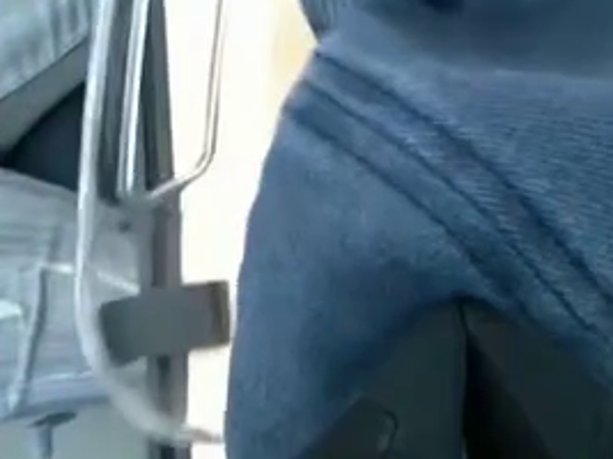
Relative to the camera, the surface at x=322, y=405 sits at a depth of 110 mm.
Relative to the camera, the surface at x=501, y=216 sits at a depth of 103 mm.
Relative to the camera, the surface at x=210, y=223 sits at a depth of 268 mm.
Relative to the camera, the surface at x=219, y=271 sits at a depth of 265 mm.
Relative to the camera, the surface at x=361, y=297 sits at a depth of 108 mm.
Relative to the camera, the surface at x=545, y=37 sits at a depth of 127 mm.
